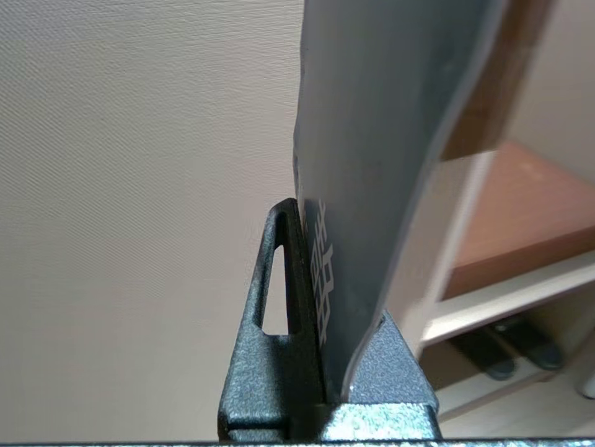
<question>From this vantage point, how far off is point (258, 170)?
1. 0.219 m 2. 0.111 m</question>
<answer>1</answer>
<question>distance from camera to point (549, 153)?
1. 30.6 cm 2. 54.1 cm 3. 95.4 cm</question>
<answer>3</answer>
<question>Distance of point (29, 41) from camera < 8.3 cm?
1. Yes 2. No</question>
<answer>2</answer>
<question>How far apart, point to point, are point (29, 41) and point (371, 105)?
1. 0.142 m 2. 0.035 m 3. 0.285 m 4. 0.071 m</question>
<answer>1</answer>
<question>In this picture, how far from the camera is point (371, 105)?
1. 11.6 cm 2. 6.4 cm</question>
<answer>2</answer>
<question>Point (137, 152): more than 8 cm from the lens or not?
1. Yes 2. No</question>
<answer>1</answer>
